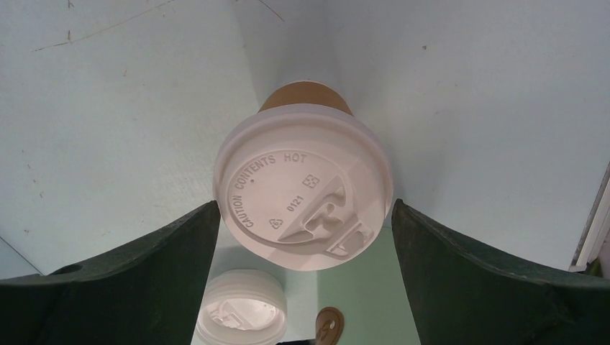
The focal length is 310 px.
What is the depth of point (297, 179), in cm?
13.8
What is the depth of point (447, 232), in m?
0.102
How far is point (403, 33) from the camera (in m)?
0.195
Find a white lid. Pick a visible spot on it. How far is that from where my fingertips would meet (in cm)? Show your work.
Where the fingertips would meet: at (304, 207), depth ≈ 14.9 cm
White lid: at (302, 187), depth ≈ 14.1 cm
Ahead = object depth − fingertip depth = 14.1 − 14.9 = -0.8 cm
Right of the fingertips ≈ -0.1 cm
Down from the fingertips ≈ -1.0 cm
Distance = √(ahead² + right² + down²) = √((-0.8)² + (-0.1)² + (-1.0)²) = 1.3 cm
